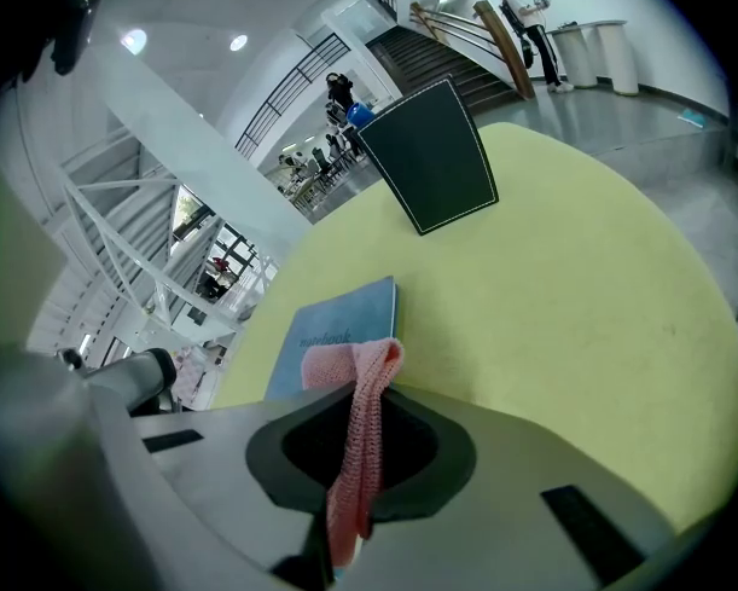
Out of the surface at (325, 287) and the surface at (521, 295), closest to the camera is the surface at (521, 295).
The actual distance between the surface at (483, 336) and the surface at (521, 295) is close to 3.6 cm.
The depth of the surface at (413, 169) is 13.3 cm.
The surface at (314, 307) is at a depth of 21.3 cm.
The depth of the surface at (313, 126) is 389.6 cm.
